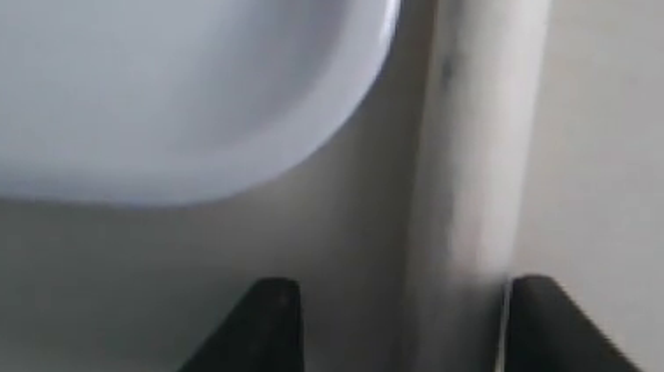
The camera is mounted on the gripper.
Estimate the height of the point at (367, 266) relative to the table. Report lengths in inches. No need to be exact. 0
